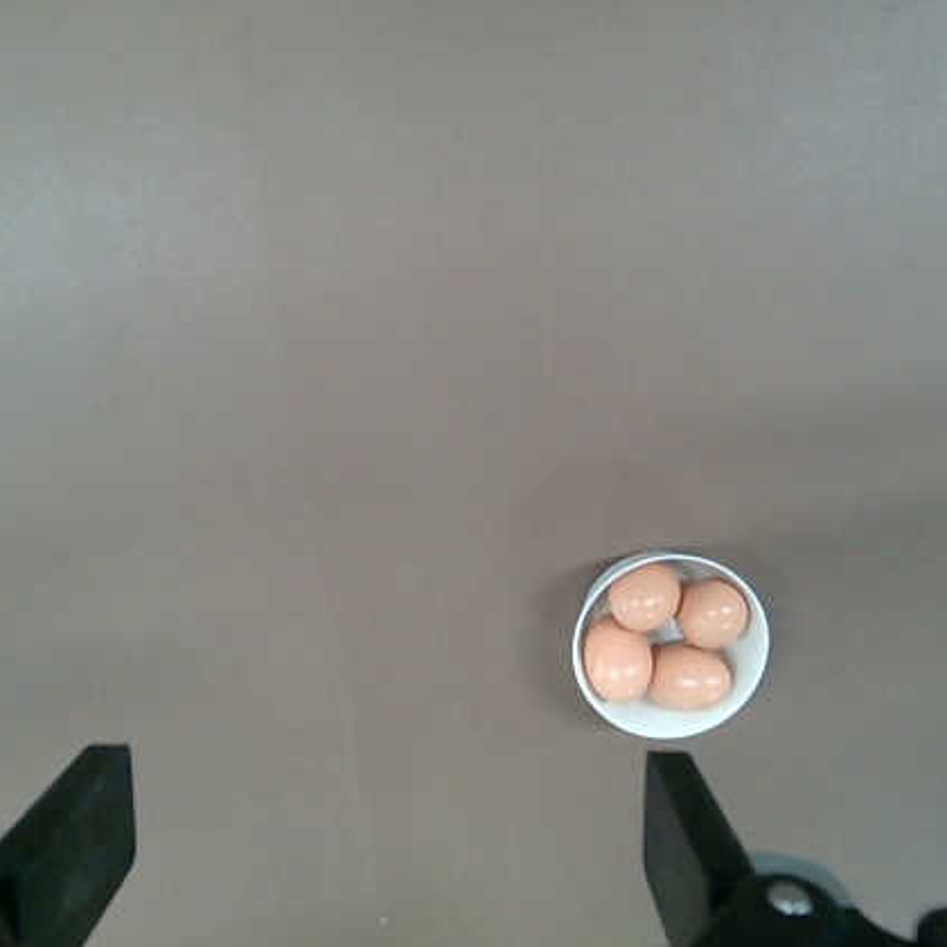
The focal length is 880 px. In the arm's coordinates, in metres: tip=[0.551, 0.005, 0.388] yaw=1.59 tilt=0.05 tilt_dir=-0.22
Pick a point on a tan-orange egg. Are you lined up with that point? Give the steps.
Tan-orange egg: at (691, 679)
Spot straight below the gripper: (438, 444)
Gap right in the picture ≈ 0.145 m
Gap up in the picture ≈ -0.129 m
Picture right, in the arm's axes = (cos(yaw), sin(yaw)) = (cos(1.59), sin(1.59)) = (-0.019, 1.000)
Picture up, in the arm's axes = (-sin(yaw), cos(yaw)) = (-1.000, -0.019)
Move = gap right × picture right + gap up × picture up = 0.145 × (-0.019, 1.000) + (-0.129) × (-1.000, -0.019) = (0.126, 0.147) m
Target = tip + move = (0.551, 0.005) + (0.126, 0.147) = (0.677, 0.152) m
Distance to move = √(0.126² + 0.147²) = 0.194 m
Lined up (within 0.02 m)? 0.194 ≥ 0.02, so no
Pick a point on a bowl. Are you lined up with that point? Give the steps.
Bowl: at (641, 718)
Spot straight below the gripper: (438, 444)
Gap right in the picture ≈ 0.122 m
Gap up in the picture ≈ -0.163 m
Picture right, in the arm's axes = (cos(yaw), sin(yaw)) = (cos(1.59), sin(1.59)) = (-0.019, 1.000)
Picture up, in the arm's axes = (-sin(yaw), cos(yaw)) = (-1.000, -0.019)
Move = gap right × picture right + gap up × picture up = 0.122 × (-0.019, 1.000) + (-0.163) × (-1.000, -0.019) = (0.161, 0.125) m
Target = tip + move = (0.551, 0.005) + (0.161, 0.125) = (0.712, 0.130) m
Distance to move = √(0.161² + 0.125²) = 0.204 m
Lined up (within 0.02 m)? 0.204 ≥ 0.02, so no
